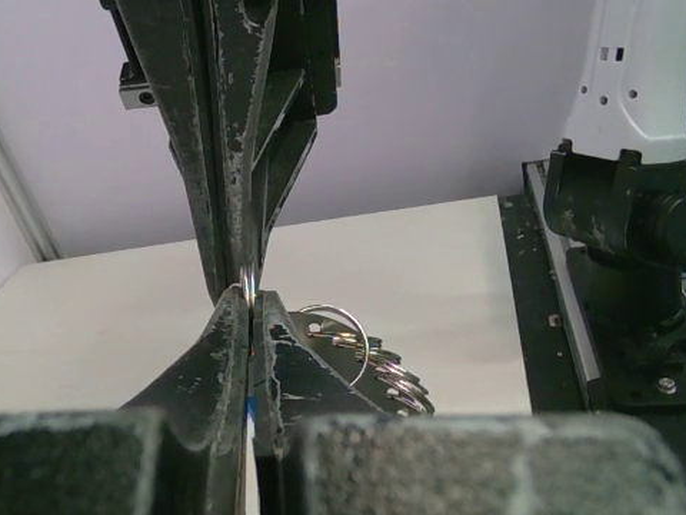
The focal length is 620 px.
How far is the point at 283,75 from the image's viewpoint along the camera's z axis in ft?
0.62

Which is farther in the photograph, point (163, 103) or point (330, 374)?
point (163, 103)

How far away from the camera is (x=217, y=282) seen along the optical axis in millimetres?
162

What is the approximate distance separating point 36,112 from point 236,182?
0.80 meters

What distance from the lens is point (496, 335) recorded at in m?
0.54

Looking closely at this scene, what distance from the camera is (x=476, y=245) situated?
26.09 inches

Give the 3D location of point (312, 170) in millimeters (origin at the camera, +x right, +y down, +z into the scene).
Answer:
(-43, -116, 820)

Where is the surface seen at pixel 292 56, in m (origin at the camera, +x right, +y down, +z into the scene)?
(-0.016, -0.063, 0.189)

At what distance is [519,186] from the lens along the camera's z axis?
0.80 metres

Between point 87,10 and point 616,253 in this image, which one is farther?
point 87,10

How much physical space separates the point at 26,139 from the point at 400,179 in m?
0.54

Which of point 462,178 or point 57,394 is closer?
point 57,394

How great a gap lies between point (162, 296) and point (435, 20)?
0.45m

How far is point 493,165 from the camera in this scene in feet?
2.60

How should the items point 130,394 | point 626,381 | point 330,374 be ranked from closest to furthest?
point 330,374
point 626,381
point 130,394

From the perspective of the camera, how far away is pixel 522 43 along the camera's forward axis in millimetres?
713

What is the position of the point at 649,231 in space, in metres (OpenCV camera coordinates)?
(0.192, -0.017, 0.417)

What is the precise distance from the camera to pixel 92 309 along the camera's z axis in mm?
730

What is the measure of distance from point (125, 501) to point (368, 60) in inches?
29.57

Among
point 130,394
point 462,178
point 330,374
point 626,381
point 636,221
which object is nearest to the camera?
point 330,374

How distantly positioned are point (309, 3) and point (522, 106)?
24.29 inches

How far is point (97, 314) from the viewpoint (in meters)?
0.72
